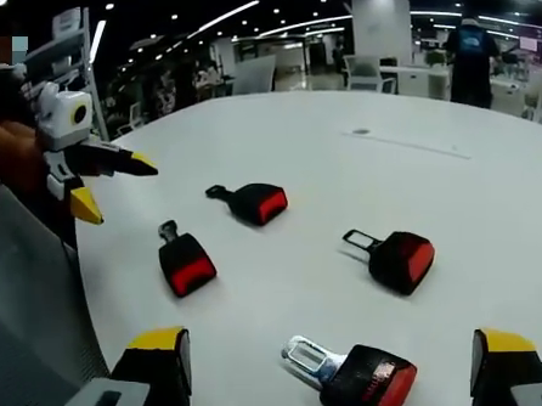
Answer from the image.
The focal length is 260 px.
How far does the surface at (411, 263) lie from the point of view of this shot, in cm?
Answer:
19 centimeters
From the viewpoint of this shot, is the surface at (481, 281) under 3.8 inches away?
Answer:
No
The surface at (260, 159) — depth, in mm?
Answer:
547 millimeters
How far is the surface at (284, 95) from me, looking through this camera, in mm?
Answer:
1365 millimeters
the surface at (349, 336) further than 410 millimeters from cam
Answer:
No
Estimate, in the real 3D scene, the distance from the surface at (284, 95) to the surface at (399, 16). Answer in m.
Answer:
4.89 meters
